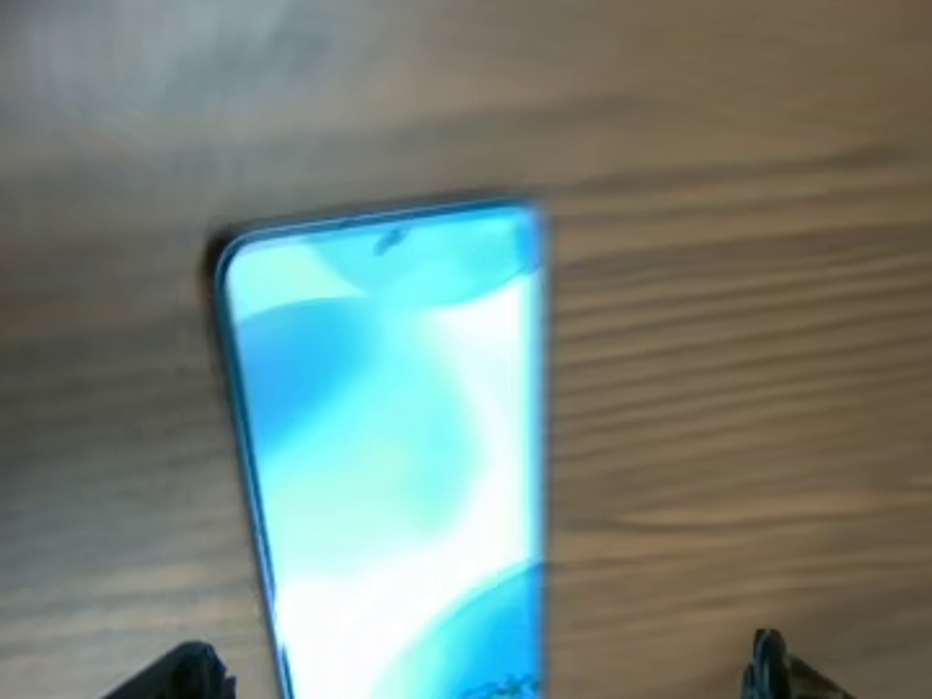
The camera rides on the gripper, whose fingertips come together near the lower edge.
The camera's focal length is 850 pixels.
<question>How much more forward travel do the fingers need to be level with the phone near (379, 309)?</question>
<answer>Estimated 11 centimeters.</answer>
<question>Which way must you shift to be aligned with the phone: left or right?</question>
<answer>Hmm, left.</answer>
